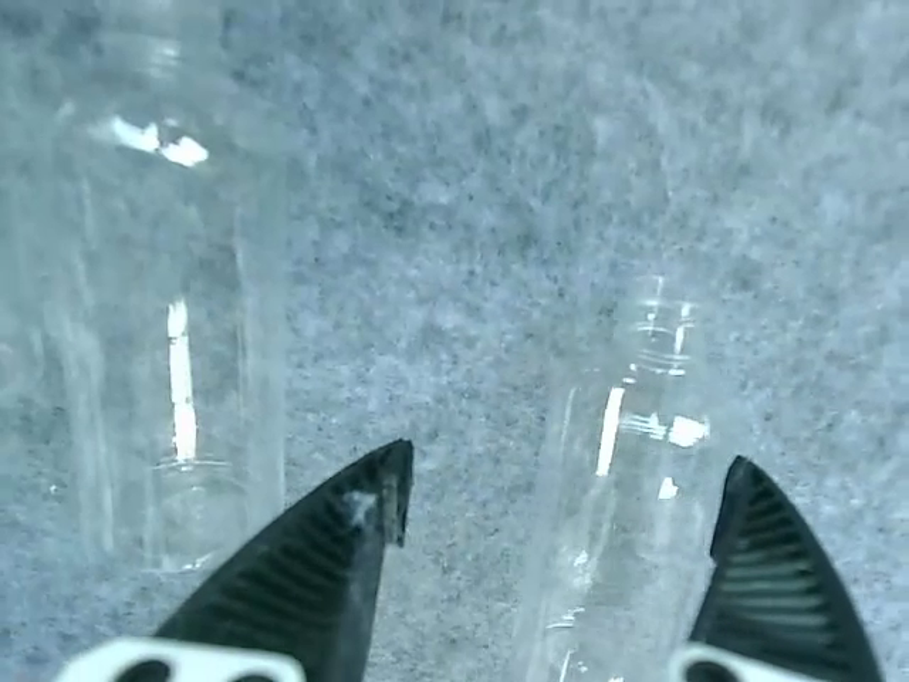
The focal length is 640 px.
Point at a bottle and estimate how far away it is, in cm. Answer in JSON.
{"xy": [165, 313], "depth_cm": 15.1}
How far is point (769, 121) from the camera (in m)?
0.135
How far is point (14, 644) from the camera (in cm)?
18.9
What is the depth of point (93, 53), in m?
0.130
